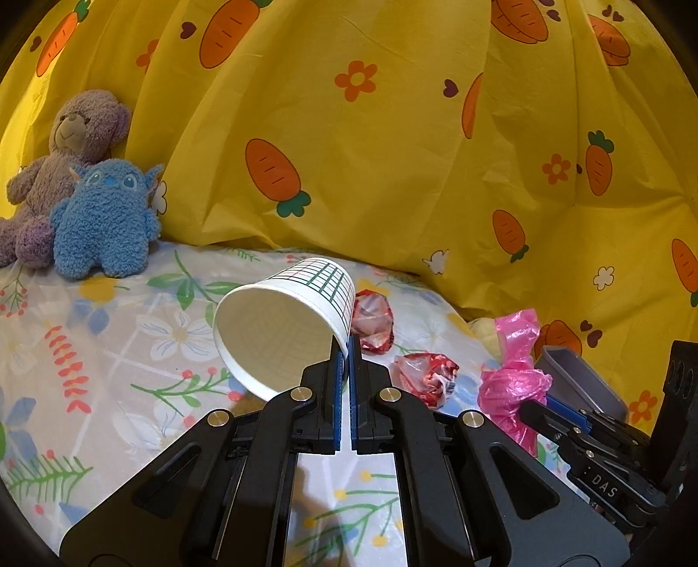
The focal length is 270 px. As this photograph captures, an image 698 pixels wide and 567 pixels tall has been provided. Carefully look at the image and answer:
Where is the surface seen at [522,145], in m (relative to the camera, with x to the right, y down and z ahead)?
(0.410, -0.308, 0.459)

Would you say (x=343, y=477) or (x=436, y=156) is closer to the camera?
(x=343, y=477)

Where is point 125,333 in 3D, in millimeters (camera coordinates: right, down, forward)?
(-242, 61, 213)

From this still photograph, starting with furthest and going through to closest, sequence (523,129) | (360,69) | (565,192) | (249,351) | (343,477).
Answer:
(565,192), (523,129), (360,69), (343,477), (249,351)

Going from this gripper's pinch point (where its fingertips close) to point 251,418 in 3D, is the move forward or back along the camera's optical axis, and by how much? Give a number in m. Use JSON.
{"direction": "back", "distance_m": 0.059}

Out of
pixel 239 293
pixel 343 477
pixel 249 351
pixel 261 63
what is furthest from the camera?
pixel 261 63

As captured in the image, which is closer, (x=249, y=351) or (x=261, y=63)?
(x=249, y=351)

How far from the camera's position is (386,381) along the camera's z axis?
8.8 centimetres

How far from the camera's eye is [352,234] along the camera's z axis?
488 millimetres

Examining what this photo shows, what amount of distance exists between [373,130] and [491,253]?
1.379 feet

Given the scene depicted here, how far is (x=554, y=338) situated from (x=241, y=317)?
73.2 cm

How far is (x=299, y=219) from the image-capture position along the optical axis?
49.1 cm

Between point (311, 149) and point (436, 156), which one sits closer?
point (436, 156)

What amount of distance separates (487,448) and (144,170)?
1.741ft

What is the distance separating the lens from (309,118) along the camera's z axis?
400mm

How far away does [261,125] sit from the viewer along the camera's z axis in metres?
0.381

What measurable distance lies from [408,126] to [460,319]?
1.195 ft

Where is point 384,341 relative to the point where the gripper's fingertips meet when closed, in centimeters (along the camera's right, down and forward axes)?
(4.8, 4.4, 18.8)

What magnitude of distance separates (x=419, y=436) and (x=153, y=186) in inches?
18.96

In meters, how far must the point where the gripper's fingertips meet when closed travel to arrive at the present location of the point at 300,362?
0.036

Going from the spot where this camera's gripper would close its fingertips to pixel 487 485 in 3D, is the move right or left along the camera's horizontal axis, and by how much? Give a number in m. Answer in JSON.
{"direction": "right", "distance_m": 0.033}

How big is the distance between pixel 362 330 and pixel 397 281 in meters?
0.211

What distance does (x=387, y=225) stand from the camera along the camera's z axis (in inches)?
18.24

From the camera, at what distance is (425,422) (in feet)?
0.213

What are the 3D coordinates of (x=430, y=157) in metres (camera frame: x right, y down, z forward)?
(0.136, -0.193, 0.379)

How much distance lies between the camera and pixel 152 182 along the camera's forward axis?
334 mm

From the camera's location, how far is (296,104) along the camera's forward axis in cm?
38.2
